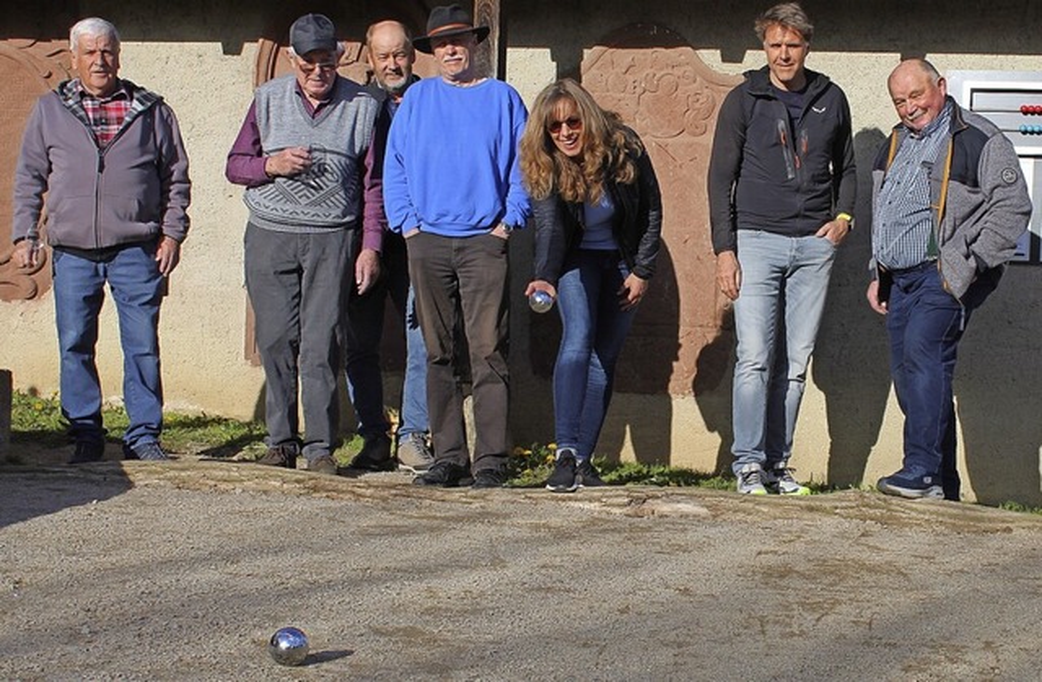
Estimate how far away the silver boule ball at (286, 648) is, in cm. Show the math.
Edges: (268, 646), (309, 646)
Actual size ≈ 11.5 cm
Size in the image = 309 − 268 = 41 px
Focal length ≈ 2640 px
Distance from the camera = focal length × actual size ÷ size in the image = 2640 × 11.5 ÷ 41 = 740.5 cm
